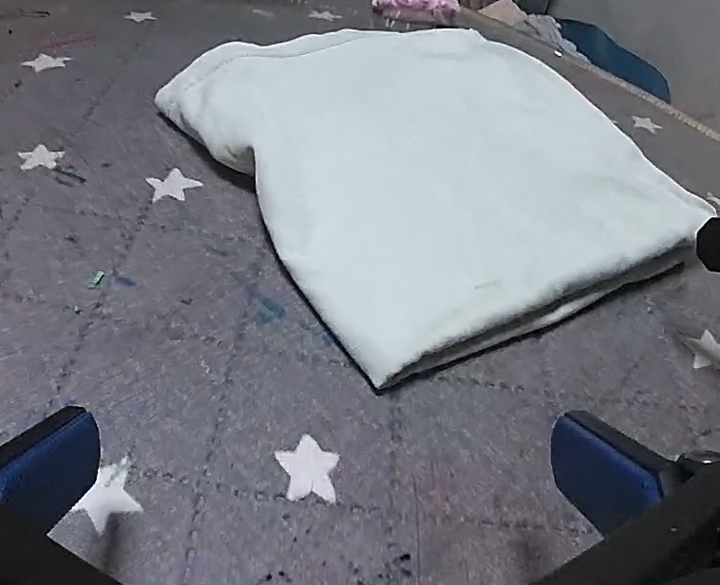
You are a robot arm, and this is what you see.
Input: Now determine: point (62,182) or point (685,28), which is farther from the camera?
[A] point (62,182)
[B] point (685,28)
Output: [B]
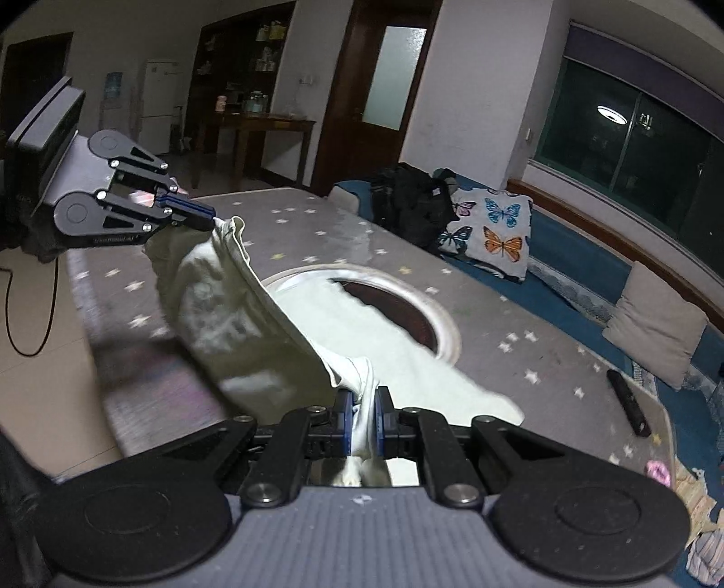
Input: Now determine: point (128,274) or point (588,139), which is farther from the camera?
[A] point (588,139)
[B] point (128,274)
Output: [A]
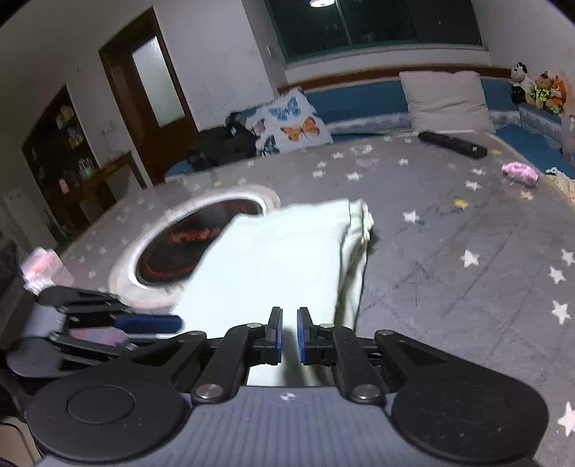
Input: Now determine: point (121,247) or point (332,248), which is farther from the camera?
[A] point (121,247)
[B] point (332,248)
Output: [A]
